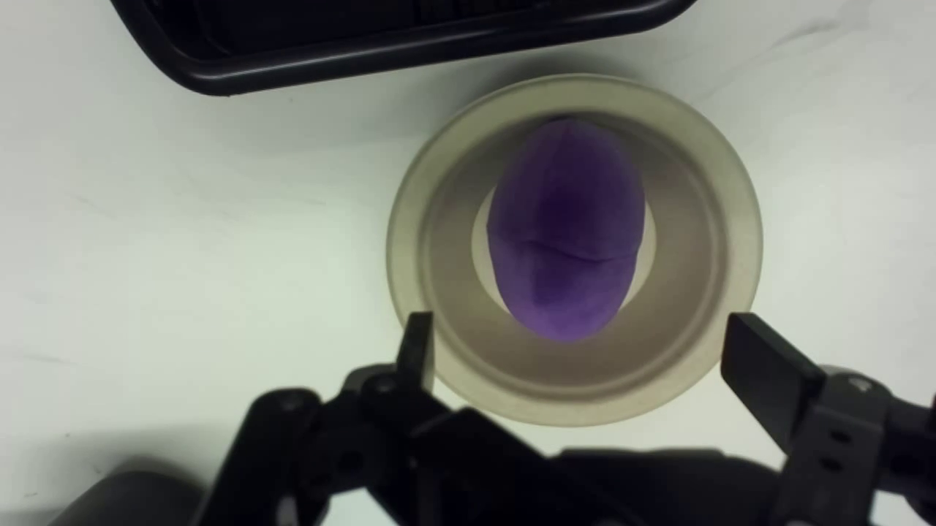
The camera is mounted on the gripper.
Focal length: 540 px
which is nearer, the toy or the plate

the toy

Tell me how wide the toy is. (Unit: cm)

5.8 cm

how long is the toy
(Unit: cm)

8.3 cm

